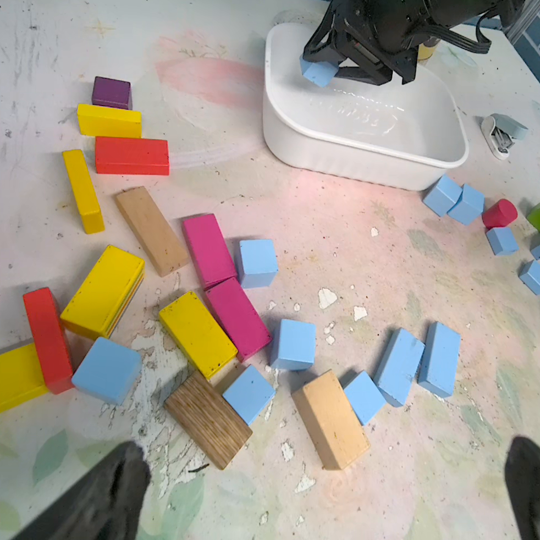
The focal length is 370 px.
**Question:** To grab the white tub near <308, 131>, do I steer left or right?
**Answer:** From the hand's current position, the white tub near <308, 131> is to the left.

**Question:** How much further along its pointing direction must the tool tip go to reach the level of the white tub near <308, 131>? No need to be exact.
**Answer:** The approach-axis offset between the TCP and the white tub near <308, 131> is 29 cm.

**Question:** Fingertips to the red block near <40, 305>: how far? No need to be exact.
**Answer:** From the end effector fingertips to the red block near <40, 305> it is 23 cm.

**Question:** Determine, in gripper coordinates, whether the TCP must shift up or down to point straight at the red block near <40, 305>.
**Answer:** In the gripper's own frame, the vertical direction toward the red block near <40, 305> is down.

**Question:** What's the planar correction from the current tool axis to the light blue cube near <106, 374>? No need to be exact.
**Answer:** The sideways and vertical offset from the gripper's axis to the light blue cube near <106, 374> is 14 cm to the left and 9 cm down.

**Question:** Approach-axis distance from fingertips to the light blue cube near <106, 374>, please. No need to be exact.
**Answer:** The fingertips would draw even with the light blue cube near <106, 374> after a forward move of 11 cm.

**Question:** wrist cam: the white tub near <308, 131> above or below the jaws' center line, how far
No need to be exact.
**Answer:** Aligning the fingers with the white tub near <308, 131>, as seen in the wrist camera, takes a vertical move of 1 cm up.

